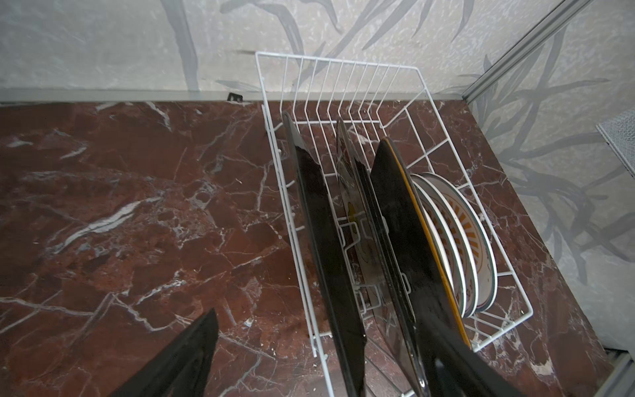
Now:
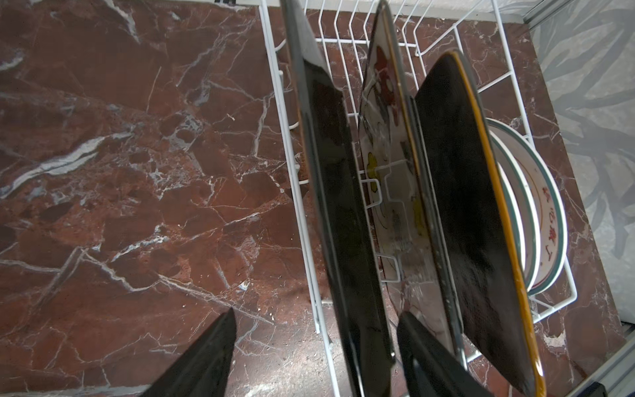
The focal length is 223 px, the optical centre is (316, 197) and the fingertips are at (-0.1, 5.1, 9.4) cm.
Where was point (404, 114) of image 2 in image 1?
[357, 183]
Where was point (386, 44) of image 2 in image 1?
[344, 138]
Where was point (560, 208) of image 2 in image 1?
[487, 242]
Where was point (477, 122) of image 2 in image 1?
[407, 187]
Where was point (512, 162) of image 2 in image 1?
[449, 209]
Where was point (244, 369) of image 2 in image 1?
out of view
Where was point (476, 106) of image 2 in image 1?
[404, 176]
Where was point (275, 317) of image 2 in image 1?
[277, 352]
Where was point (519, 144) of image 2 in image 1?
[455, 193]
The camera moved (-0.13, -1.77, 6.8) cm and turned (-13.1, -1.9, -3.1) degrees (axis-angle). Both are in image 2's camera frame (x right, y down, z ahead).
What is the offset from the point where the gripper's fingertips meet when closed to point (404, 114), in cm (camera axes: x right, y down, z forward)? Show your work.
Match in image 1: (357, 183)
Lens distortion: small
With the camera's turn undone = (357, 183) rotated by (13.1, 1.9, 3.1) degrees = (369, 132)
Disparity in x = 369 - 404 = -35 px
Pixels from centre = 369 - 316 = 53 px
Depth = (focal length * move right - pixels from centre * move ahead) / disparity = (223 * (-0.13) - 53 * 6.8) / (-35) = (-28.99 - 360.4) / (-35) = -389.39 / (-35) = 11.1 cm
Right of the camera: about 4.4 cm
Down from the camera: about -3.9 cm
Offset = (right, down, depth) - fingertips = (4.4, -3.9, 11.1) - (-0.1, 5.1, 9.4) = (4.5, -9.0, 1.7) cm
Between the fingers? no
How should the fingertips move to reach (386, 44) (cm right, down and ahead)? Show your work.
Match in image 1: (344, 138)
Lens distortion: small
With the camera's turn undone = (344, 138) rotated by (13.1, 1.9, 3.1) degrees = (360, 80)
Disparity in y = 80 - 44 = 36 px
Pixels from centre = 80 - 197 = -117 px
Depth = (focal length * move down - pixels from centre * move ahead) / disparity = (223 * (-1.77) - (-117) * 6.8) / 36 = (-394.71 - (-795.6)) / 36 = 400.89 / 36 = 11.1 cm
Right of the camera: about 3.5 cm
Down from the camera: about -7.1 cm
Offset = (right, down, depth) - fingertips = (3.5, -7.1, 11.1) - (-0.1, 5.1, 9.4) = (3.6, -12.2, 1.7) cm
Between the fingers? no
